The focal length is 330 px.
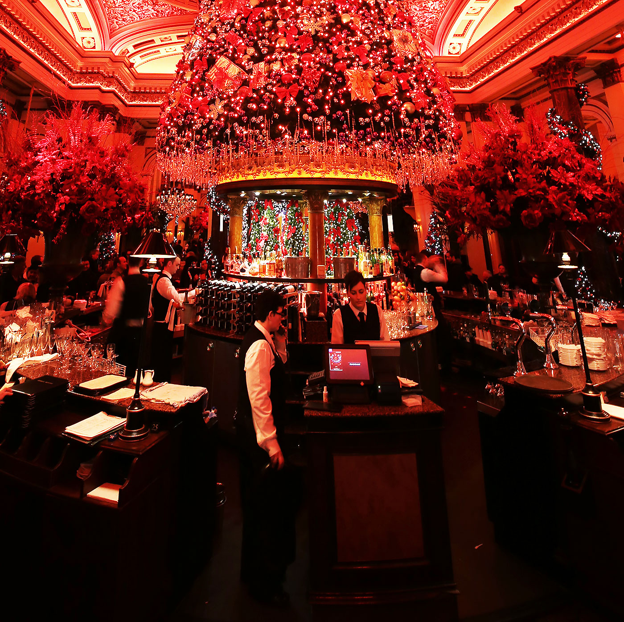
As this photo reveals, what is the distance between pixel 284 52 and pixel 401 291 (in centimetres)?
355

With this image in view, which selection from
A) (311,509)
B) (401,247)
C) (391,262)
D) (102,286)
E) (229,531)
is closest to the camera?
(311,509)

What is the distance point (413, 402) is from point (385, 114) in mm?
3714

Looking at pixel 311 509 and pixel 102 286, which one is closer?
pixel 311 509

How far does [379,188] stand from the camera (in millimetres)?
5176

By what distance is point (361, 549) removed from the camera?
5.84 feet

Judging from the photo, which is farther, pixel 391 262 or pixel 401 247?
pixel 401 247

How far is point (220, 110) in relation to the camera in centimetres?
414

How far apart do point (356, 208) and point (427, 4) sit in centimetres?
957

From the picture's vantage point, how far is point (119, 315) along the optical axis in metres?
4.04

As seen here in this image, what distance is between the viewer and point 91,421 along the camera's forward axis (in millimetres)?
1843

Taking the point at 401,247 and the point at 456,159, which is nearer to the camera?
the point at 456,159

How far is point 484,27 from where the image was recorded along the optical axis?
36.9 ft

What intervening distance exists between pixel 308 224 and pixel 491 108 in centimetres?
269

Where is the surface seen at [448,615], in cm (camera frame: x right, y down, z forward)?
(71, 158, 174)

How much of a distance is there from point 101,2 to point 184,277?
31.0 ft

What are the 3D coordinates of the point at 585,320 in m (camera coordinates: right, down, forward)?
(2.97, 0.10, 3.64)

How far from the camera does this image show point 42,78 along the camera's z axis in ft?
34.2

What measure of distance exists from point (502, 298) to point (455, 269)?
3268 mm

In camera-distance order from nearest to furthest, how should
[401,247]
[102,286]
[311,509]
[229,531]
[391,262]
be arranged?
[311,509] < [229,531] < [391,262] < [102,286] < [401,247]

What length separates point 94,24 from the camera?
11.1 m

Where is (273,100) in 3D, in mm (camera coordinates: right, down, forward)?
(-450, -2491, 3953)

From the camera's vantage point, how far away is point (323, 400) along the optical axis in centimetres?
196
